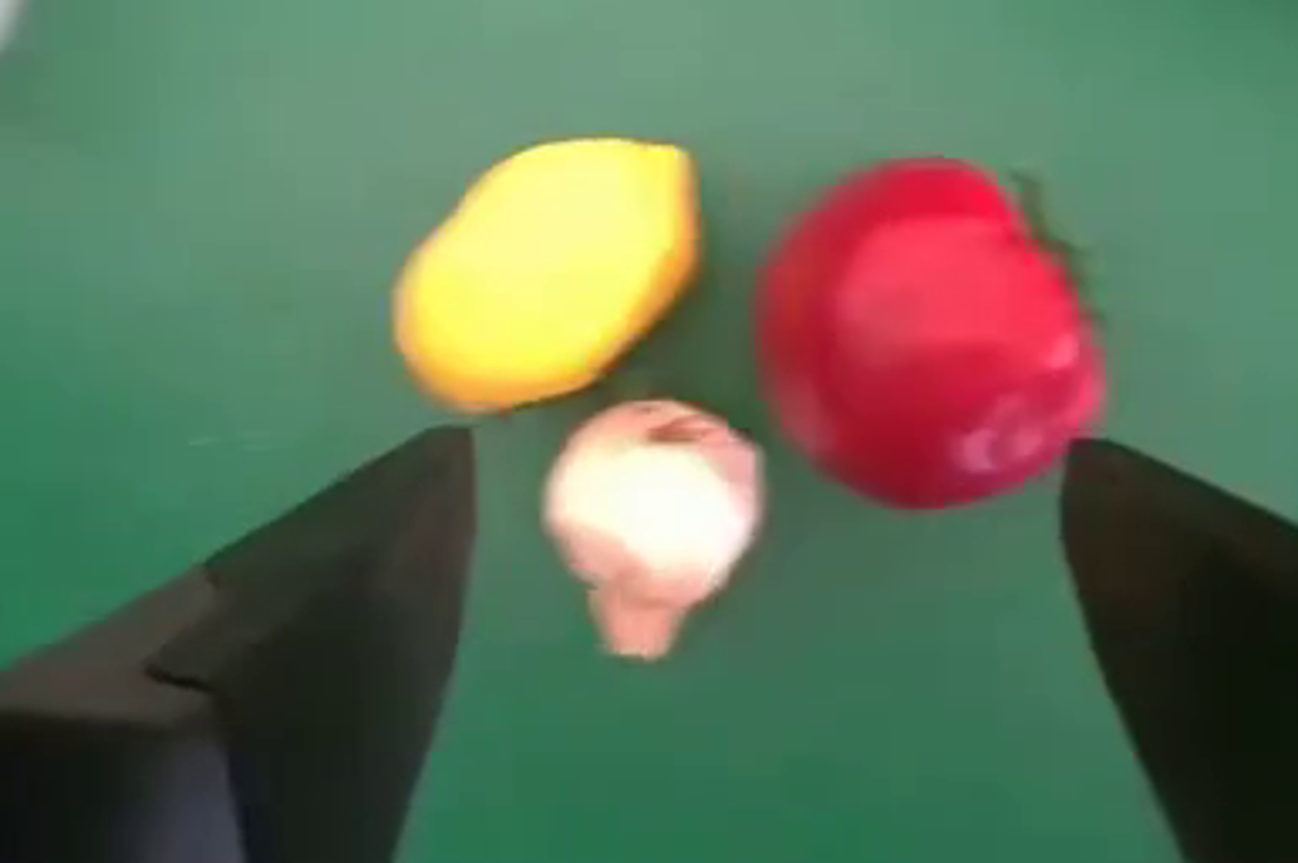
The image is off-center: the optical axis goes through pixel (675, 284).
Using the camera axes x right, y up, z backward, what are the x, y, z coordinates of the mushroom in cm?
-0.6, -4.4, -21.8
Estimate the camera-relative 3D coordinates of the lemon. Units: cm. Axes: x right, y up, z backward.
-2.6, 0.4, -21.3
